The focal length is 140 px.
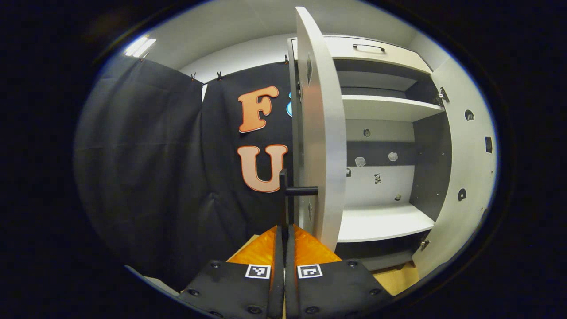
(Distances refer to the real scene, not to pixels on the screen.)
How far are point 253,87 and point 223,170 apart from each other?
0.48 meters

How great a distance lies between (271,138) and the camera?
55.8 cm

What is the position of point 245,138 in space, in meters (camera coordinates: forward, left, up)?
(0.610, 0.166, 0.117)

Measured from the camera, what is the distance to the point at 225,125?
0.64 meters

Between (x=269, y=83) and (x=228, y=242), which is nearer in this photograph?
(x=269, y=83)

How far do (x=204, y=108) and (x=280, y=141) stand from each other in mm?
539

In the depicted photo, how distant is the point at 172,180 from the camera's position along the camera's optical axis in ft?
1.79

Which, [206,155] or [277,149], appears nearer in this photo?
[277,149]

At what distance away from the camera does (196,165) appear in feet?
2.23

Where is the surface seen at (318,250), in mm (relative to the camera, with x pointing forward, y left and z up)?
(71, -23, -65)

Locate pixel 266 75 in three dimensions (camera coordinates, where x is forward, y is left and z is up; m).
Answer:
(0.518, 0.075, 0.434)

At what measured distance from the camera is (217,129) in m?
0.65

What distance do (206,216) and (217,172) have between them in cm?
30.8

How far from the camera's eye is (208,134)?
68.1 centimetres

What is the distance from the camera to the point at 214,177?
70.2 cm

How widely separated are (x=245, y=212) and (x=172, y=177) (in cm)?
43.3

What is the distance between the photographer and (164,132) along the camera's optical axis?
1.661ft

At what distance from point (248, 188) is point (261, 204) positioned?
0.10m

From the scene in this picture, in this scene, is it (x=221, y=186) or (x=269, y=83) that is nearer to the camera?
(x=269, y=83)

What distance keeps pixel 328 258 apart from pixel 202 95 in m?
0.96

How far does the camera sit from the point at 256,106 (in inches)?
22.00
